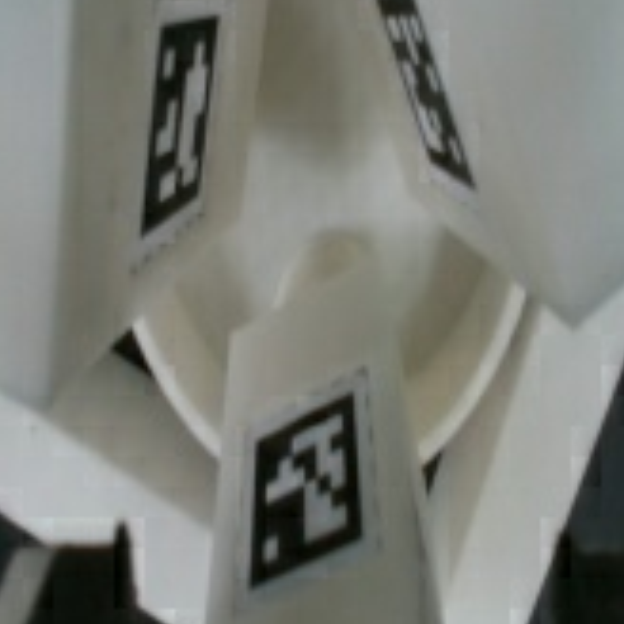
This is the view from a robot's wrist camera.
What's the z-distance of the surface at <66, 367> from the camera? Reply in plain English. The camera sees the surface at <66, 367> at a depth of 8.4 cm.
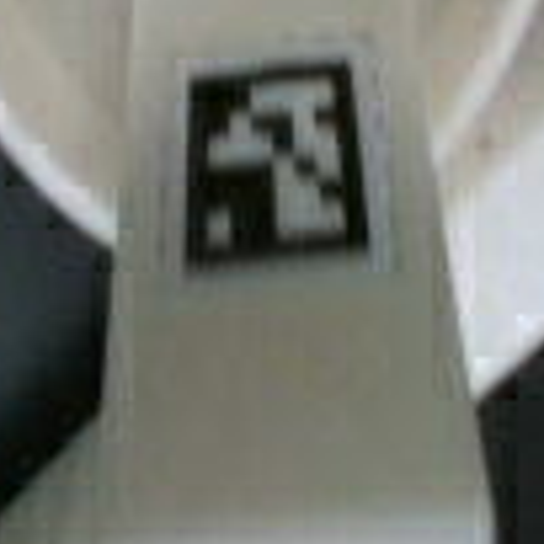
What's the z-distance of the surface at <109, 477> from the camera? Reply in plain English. The camera sees the surface at <109, 477> at a depth of 7.7 cm.
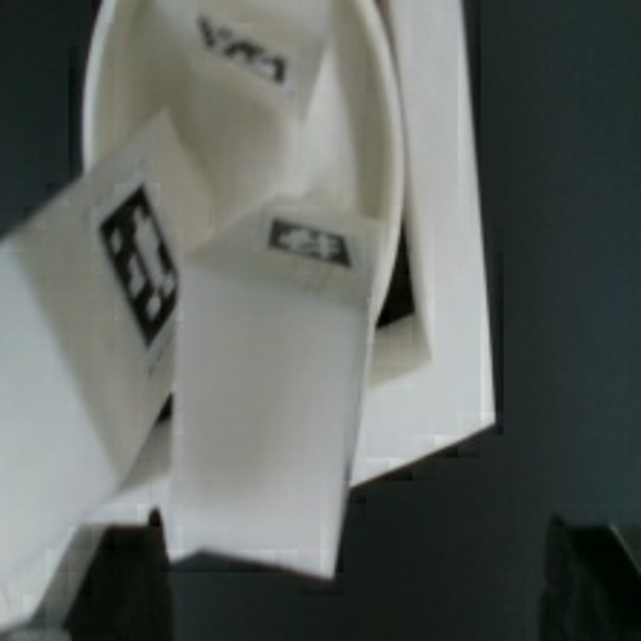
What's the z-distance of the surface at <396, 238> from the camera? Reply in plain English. The camera sees the surface at <396, 238> at a depth of 15.3 cm.
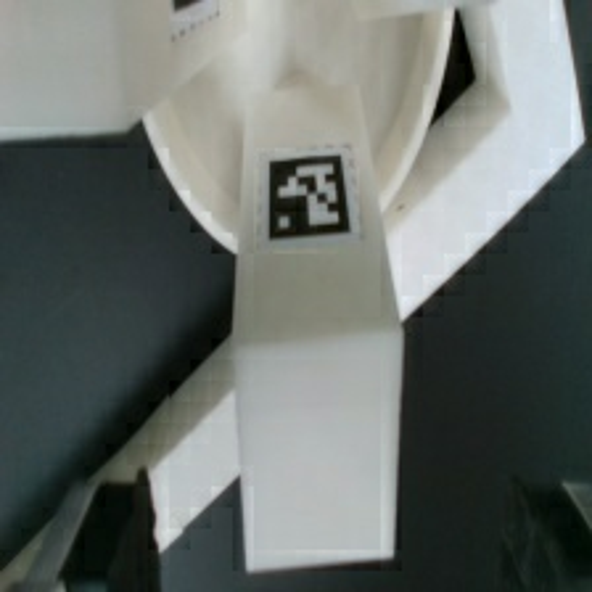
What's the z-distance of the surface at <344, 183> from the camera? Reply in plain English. The camera sees the surface at <344, 183> at a depth of 10.7 cm.
